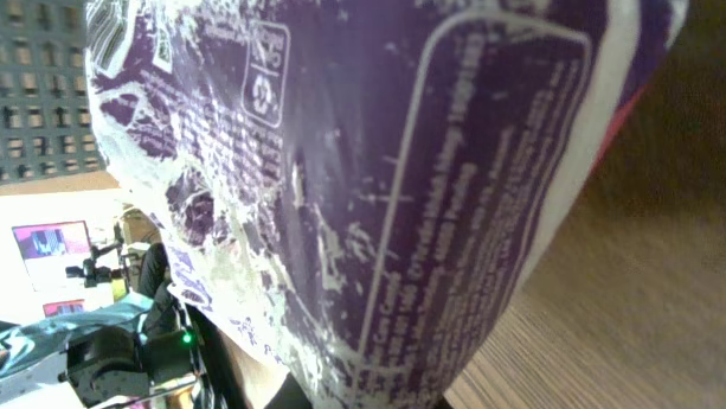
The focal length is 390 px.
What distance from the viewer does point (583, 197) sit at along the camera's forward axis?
116 millimetres

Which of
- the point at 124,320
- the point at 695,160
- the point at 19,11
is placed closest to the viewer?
the point at 695,160

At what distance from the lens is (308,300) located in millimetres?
66

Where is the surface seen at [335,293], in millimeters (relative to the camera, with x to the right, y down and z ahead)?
(-4, 14, 62)

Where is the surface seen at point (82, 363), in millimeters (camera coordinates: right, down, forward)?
(-333, 189, 447)

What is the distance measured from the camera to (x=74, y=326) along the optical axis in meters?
0.502

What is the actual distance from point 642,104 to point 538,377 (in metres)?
0.093

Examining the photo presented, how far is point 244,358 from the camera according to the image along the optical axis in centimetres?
43.7

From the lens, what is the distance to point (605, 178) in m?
0.110

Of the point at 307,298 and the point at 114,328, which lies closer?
the point at 307,298

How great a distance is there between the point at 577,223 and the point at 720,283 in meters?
0.035

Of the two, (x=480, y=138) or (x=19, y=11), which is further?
(x=19, y=11)

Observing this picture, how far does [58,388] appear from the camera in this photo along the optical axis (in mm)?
440

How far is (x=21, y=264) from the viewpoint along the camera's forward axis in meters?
2.258

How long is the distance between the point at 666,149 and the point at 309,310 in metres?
0.097

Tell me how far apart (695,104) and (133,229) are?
2653 millimetres

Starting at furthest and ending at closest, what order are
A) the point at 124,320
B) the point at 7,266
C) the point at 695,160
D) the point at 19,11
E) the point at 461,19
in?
1. the point at 7,266
2. the point at 124,320
3. the point at 19,11
4. the point at 695,160
5. the point at 461,19

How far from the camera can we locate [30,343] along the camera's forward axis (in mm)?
476

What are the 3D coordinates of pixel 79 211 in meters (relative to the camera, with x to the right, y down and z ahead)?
(-1.804, 0.045, 2.396)

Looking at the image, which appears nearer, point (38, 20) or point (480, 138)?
point (480, 138)

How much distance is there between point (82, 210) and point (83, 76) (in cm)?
245.0

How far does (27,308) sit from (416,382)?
9.995 feet

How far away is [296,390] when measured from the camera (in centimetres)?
6.3
